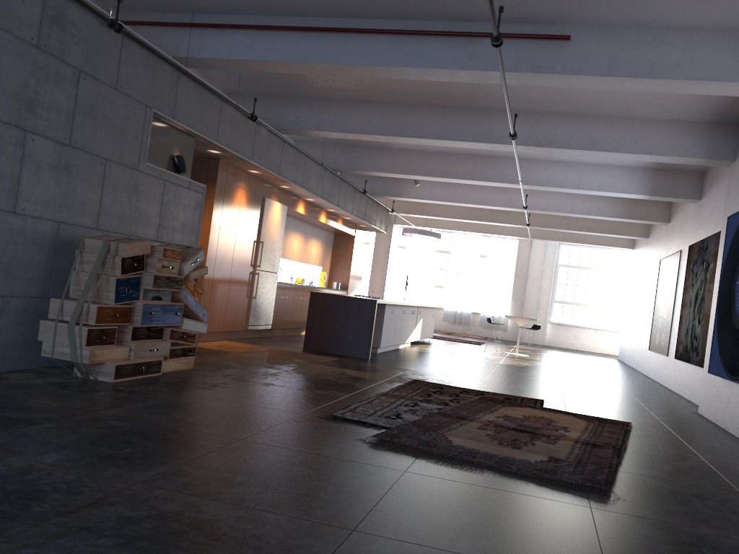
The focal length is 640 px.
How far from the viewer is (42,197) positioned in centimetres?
557

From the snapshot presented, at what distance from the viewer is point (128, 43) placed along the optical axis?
6.38m

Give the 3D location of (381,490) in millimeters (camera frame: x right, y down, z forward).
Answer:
(-82, 1087, 3472)

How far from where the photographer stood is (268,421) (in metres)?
4.80

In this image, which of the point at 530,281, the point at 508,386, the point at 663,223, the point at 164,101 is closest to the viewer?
the point at 164,101

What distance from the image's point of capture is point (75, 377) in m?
5.53

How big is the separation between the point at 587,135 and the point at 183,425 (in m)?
7.05

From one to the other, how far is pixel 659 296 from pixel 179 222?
423 inches

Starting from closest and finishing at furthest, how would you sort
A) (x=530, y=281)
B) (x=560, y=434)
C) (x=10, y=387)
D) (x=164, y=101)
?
1. (x=10, y=387)
2. (x=560, y=434)
3. (x=164, y=101)
4. (x=530, y=281)

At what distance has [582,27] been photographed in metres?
6.34

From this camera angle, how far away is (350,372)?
8.29 m

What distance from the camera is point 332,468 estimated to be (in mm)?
3777

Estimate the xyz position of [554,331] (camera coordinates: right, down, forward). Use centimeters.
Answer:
(571, 147, 2312)

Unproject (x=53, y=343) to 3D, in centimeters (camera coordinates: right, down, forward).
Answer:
(-290, 45, 540)

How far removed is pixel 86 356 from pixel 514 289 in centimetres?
1927

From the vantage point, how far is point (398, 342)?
503 inches

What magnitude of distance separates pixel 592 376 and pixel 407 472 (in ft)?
31.3

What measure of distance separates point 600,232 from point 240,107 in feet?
38.0

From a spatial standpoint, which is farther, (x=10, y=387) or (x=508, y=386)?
(x=508, y=386)

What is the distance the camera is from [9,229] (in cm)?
527

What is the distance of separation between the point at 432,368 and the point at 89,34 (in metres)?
6.54

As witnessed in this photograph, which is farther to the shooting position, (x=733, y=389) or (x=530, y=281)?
(x=530, y=281)

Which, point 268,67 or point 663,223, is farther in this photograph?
point 663,223
